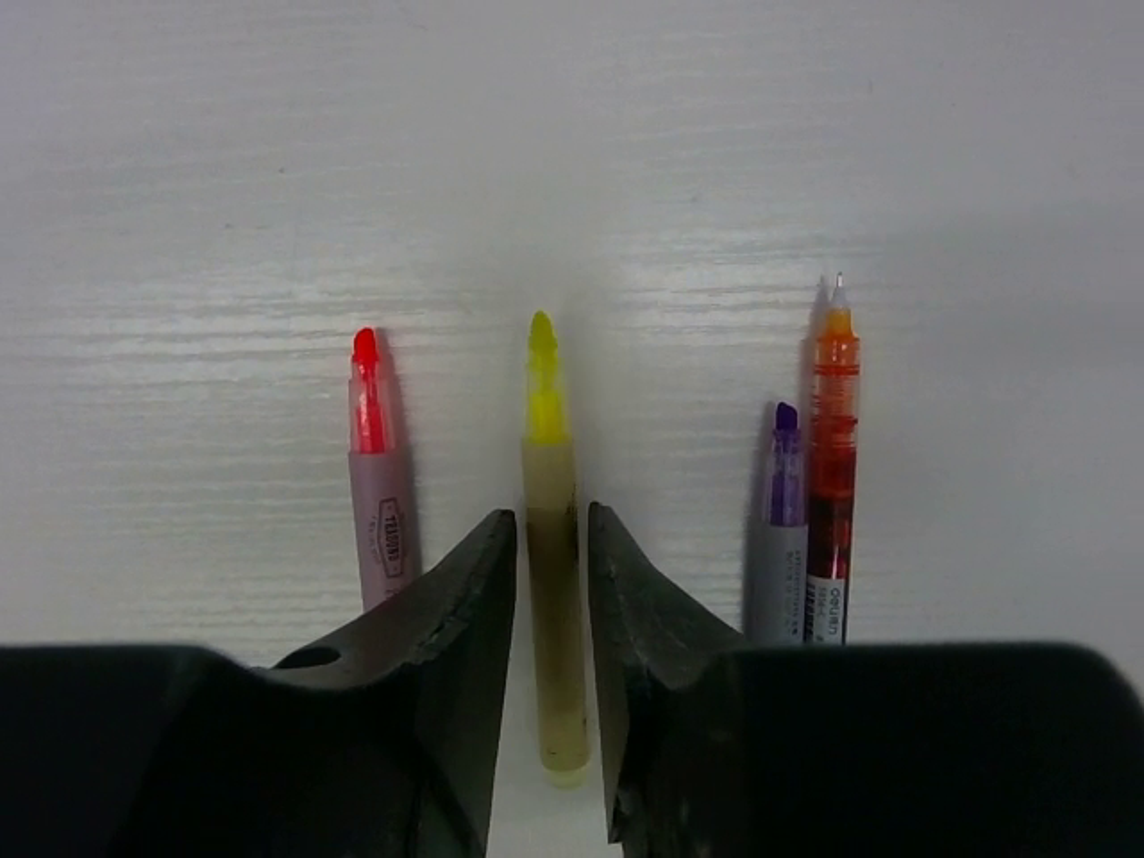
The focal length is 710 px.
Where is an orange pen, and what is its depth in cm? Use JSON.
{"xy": [835, 347], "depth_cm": 14.9}
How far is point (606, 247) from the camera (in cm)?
15.1
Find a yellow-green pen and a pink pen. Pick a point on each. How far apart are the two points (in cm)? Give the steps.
Yellow-green pen: pixel (549, 460), depth ~ 14.8 cm
Pink pen: pixel (386, 540), depth ~ 15.2 cm
Gap across the image ~ 3.9 cm
Depth gap = 15.2 - 14.8 = 0.4 cm
Total distance = sqrt(gap across the image**2 + depth gap**2) = sqrt(3.9**2 + 0.4**2) = 3.9 cm
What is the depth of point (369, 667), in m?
0.071
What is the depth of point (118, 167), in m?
0.146
